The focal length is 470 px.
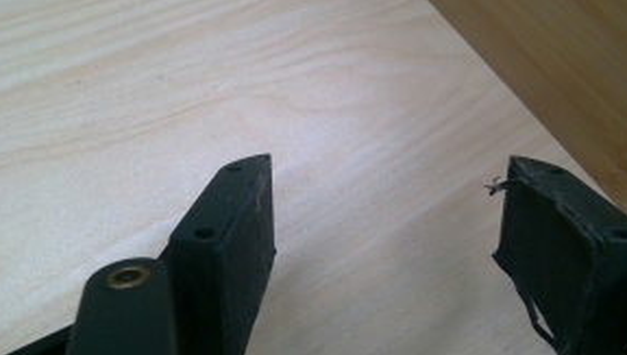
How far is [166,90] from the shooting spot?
0.14 meters

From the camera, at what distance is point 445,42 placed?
0.498ft

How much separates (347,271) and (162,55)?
0.09m

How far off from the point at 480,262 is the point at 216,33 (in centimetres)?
10.5

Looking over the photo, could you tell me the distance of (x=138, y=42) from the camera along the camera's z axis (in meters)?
0.15

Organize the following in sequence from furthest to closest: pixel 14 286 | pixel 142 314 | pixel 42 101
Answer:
pixel 42 101 > pixel 14 286 > pixel 142 314

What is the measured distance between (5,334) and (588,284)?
0.12 metres

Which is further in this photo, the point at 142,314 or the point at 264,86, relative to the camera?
the point at 264,86

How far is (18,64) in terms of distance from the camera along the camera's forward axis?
0.15 metres

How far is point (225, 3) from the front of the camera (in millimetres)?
159

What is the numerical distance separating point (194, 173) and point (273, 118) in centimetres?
2.7

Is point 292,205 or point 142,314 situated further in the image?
point 292,205

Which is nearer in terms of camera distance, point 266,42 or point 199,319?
point 199,319

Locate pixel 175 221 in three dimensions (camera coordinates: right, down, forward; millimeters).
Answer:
(-34, 11, 122)

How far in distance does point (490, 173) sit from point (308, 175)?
2.01 inches

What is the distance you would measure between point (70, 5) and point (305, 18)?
7.6 cm

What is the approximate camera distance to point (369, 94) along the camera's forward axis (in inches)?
5.57

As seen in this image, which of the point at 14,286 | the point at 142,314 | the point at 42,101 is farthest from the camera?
the point at 42,101

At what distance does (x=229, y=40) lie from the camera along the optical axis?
151 mm

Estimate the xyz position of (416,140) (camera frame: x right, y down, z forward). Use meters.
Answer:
(0.030, -0.011, 0.134)

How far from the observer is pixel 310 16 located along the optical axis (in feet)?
0.51

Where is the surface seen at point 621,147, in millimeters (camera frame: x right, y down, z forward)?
(79, -8, 114)

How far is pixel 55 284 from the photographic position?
11.5cm
